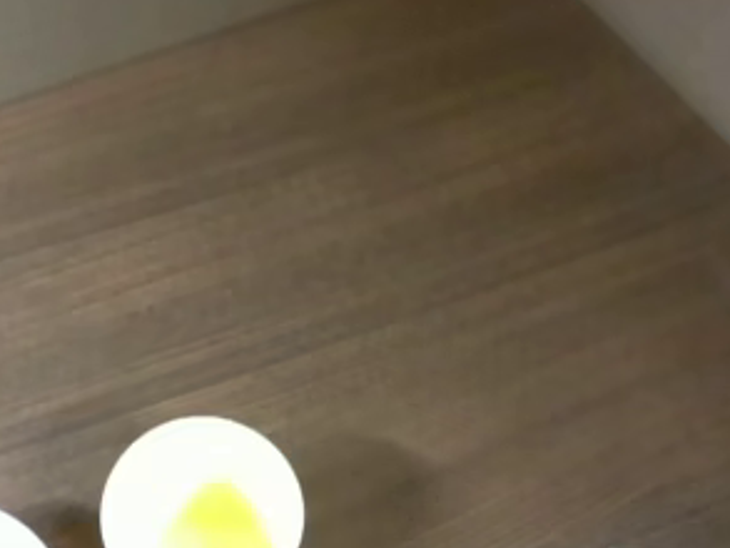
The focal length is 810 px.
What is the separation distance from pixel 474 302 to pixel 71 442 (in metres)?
0.231

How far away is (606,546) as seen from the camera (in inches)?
15.57

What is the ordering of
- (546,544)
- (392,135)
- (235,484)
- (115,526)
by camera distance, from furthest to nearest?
(392,135), (546,544), (235,484), (115,526)

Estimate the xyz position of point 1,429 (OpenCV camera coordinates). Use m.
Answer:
(-0.189, 0.081, 0.395)

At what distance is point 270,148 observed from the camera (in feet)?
1.684

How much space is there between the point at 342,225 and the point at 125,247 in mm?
129

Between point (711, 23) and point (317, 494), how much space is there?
1.227 feet

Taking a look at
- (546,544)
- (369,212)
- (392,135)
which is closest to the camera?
(546,544)

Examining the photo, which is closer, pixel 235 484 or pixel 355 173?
pixel 235 484

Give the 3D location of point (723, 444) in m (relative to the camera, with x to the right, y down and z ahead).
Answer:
(0.173, 0.084, 0.430)

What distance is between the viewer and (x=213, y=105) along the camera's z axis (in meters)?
0.530

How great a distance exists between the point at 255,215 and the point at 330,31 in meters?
0.170

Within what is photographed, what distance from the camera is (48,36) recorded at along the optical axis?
1.627 ft

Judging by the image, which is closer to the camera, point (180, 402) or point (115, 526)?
point (115, 526)

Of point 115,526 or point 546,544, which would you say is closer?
point 115,526

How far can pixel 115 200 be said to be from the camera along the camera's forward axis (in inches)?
18.94

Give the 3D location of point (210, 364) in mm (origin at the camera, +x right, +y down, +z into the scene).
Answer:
(-83, 49, 426)

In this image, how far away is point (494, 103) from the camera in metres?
0.549

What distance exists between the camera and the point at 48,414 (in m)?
0.402

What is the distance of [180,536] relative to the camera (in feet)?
1.214

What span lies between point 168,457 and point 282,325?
0.131 m

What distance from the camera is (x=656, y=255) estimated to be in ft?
1.611

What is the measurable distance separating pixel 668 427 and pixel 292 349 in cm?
19.2
